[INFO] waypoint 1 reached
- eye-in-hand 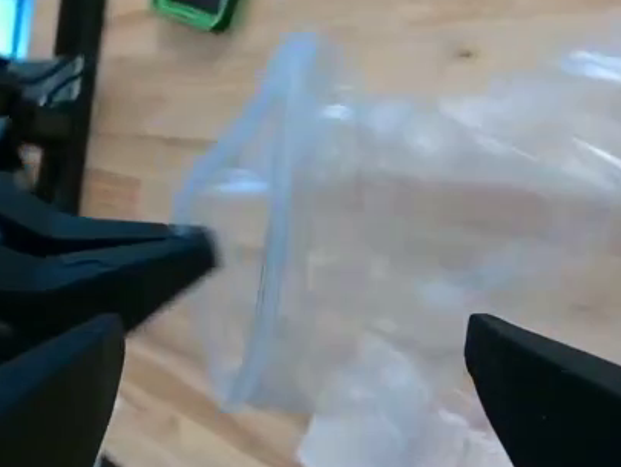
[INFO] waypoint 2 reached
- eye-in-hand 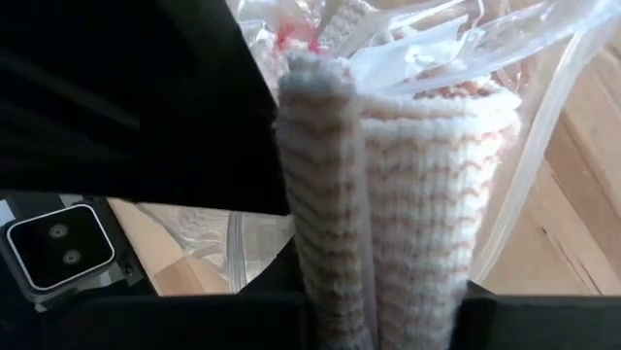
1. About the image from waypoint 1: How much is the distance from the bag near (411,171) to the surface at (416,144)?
19 mm
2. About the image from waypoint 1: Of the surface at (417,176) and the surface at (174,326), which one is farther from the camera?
the surface at (174,326)
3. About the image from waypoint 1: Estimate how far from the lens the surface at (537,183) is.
310 mm
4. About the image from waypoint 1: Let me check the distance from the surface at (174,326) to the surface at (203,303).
47 mm
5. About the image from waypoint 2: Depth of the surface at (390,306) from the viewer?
64 mm
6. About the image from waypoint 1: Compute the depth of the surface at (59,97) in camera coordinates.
561 mm
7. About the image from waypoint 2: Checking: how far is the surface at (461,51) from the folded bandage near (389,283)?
67 mm
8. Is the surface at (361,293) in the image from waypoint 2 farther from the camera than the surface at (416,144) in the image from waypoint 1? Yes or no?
no
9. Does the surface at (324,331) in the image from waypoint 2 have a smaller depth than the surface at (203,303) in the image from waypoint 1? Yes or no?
yes
